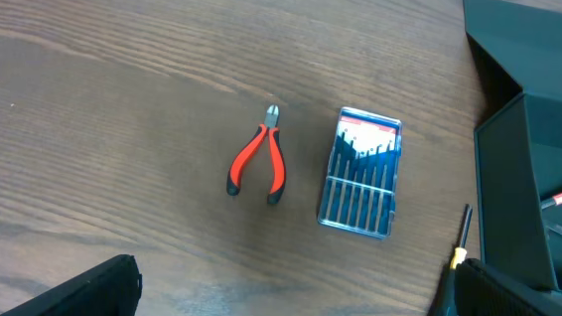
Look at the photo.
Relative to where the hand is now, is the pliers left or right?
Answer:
left
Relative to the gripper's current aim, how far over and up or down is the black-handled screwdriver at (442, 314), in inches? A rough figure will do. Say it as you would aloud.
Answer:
right five inches, then down seven inches
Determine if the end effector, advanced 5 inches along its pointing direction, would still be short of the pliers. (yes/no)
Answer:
yes
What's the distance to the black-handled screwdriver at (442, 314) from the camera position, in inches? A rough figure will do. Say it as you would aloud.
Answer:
eleven inches
